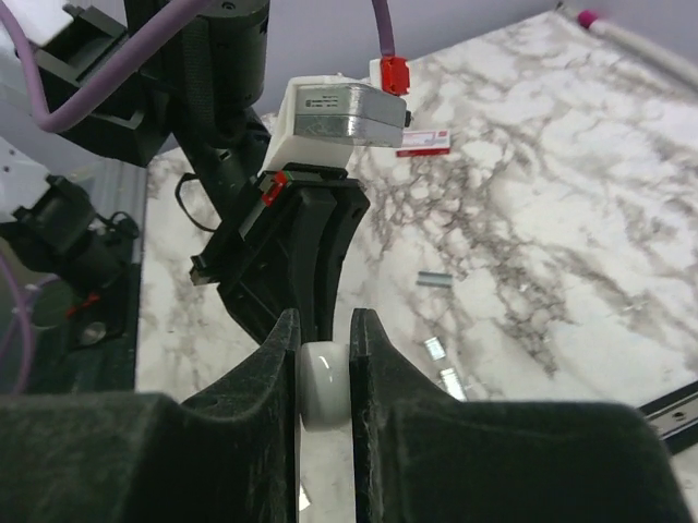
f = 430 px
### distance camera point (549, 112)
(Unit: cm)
54.6

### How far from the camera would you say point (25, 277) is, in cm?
58.1

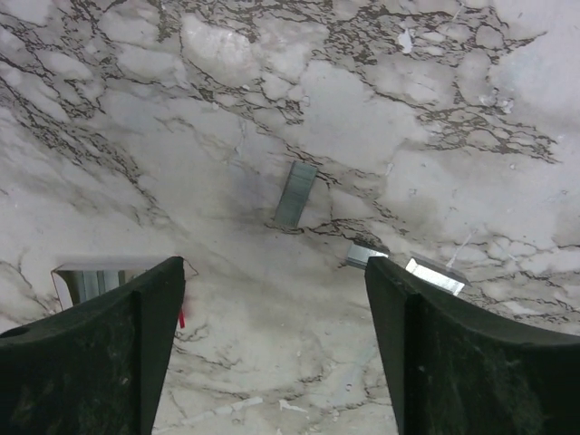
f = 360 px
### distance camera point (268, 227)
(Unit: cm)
19.2

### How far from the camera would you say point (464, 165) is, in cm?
17.3

